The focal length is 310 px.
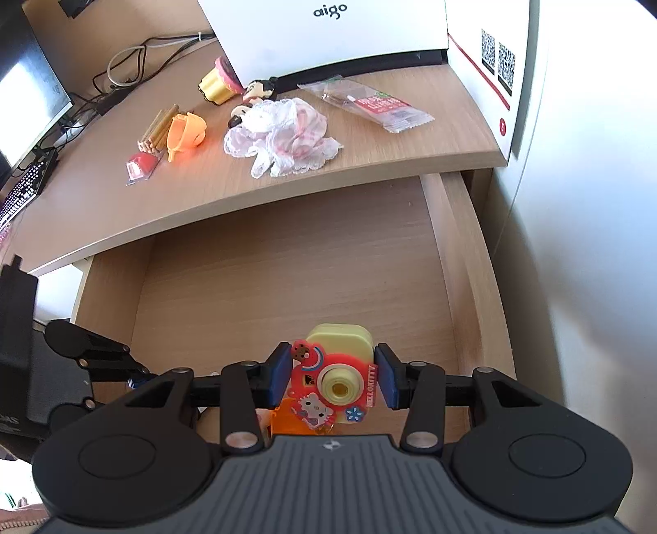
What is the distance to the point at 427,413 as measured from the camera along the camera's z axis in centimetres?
6.6

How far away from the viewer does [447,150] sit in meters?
0.182

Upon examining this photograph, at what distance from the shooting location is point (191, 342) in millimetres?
312

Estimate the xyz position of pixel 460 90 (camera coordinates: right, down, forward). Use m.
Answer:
(0.108, -0.162, 0.209)

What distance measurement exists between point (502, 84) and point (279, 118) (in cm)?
14.7

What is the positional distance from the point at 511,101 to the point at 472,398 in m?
0.173

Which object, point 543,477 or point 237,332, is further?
point 237,332

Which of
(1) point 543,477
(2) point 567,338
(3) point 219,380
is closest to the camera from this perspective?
(1) point 543,477

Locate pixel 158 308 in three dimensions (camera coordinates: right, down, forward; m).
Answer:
(-0.229, 0.038, 0.346)

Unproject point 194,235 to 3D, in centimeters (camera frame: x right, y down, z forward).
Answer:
(-19.3, -5.9, 38.4)

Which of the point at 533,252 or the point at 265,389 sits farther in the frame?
the point at 533,252

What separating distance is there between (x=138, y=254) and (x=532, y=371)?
482 millimetres

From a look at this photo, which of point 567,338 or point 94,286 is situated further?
point 94,286

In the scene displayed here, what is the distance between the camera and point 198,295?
33.8 cm

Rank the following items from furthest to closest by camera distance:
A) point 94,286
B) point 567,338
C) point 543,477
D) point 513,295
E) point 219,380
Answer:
point 94,286 > point 513,295 > point 567,338 > point 219,380 > point 543,477

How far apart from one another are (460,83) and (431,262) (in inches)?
6.94

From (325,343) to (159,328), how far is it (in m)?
0.298

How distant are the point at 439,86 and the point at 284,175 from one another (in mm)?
160

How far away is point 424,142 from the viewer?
0.189 metres

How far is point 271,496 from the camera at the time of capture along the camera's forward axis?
41 mm

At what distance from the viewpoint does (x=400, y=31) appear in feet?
0.654

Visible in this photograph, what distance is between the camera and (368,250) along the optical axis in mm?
311

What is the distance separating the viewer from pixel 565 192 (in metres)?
0.125
